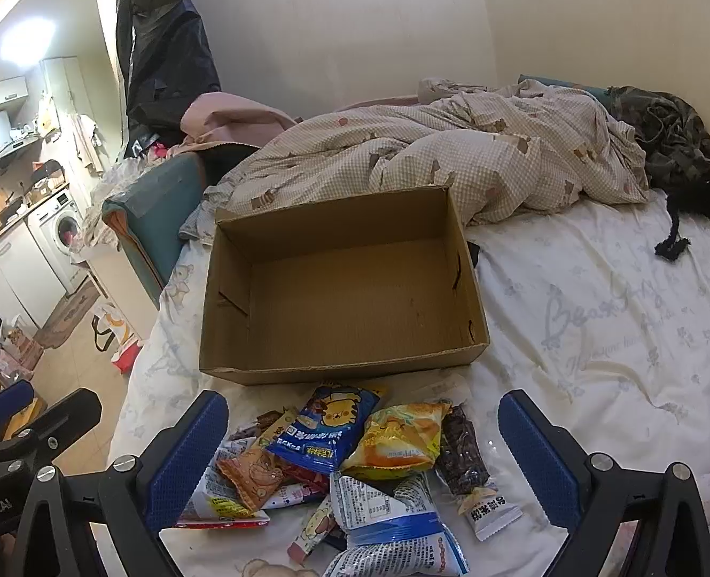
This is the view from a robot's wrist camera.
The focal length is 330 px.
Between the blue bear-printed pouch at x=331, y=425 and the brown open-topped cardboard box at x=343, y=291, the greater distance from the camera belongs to the brown open-topped cardboard box.
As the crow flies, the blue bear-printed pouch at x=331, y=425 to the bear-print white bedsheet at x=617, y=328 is 34.6 cm.
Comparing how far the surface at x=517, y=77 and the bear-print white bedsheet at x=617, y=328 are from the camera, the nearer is the bear-print white bedsheet at x=617, y=328.
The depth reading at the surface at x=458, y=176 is 50.7 cm.
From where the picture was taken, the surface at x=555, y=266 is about 41.8 cm away.
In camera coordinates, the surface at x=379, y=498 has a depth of 19.8 cm.
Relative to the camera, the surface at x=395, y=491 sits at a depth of 21.4 cm.
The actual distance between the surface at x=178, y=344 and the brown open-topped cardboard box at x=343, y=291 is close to 28.0 cm.
